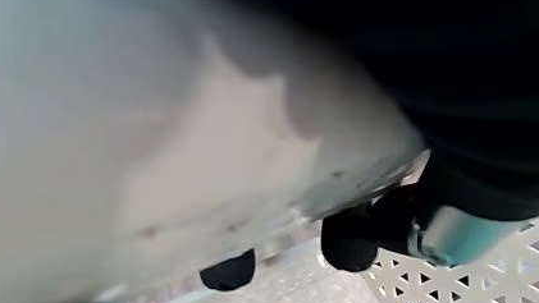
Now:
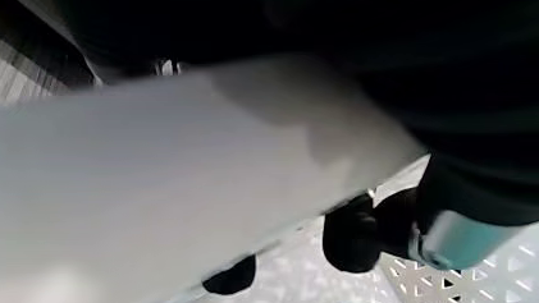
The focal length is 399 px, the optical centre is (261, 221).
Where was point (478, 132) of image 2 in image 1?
on the gripper
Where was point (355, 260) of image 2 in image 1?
on the gripper
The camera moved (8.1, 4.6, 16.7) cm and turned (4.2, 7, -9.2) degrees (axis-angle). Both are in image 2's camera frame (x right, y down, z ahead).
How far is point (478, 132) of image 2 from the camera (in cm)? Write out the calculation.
Match in image 1: it moves with the camera, so can't triangulate
Depth by eye ≈ 6.0 cm
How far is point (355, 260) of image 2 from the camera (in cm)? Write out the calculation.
Match in image 1: it moves with the camera, so can't triangulate
Depth by eye ≈ 12.0 cm
